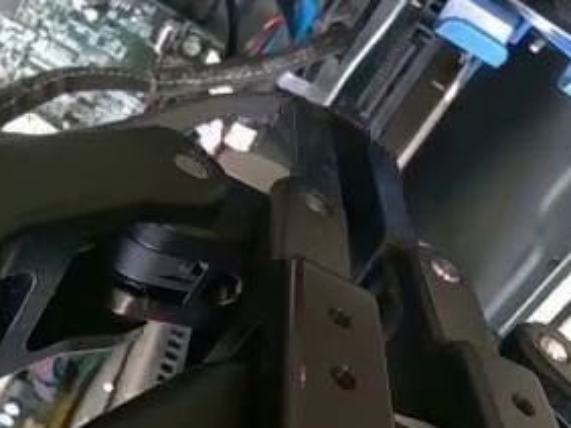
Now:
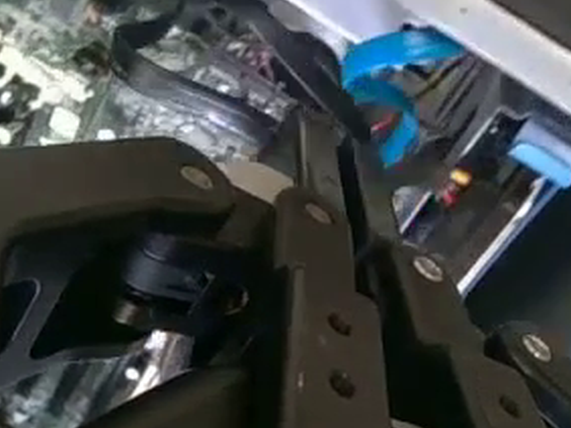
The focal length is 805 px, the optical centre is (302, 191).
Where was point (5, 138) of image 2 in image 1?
out of view
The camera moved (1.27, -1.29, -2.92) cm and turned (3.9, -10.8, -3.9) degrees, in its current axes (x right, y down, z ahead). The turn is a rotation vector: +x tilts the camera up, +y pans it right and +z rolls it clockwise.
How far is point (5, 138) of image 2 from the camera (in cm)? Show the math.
Match in image 1: out of view, so can't triangulate
Depth ≈ 37.5 cm
